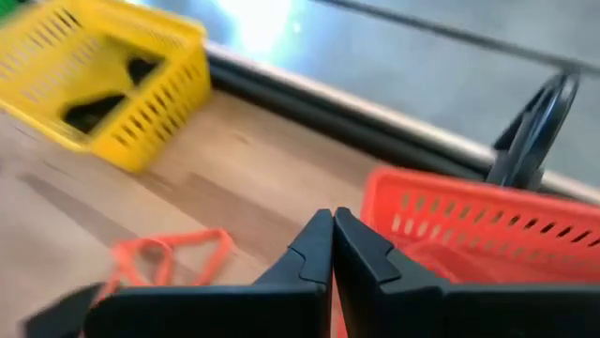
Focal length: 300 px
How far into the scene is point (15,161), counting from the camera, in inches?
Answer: 9.4 in.
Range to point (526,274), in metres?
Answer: 0.162 m.
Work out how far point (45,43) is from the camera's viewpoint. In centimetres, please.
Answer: 24.7 cm.
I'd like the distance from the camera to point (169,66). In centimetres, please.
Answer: 19.1 cm.
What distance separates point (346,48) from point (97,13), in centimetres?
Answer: 109.4 cm.
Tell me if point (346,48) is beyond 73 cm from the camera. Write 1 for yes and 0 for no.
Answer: 1
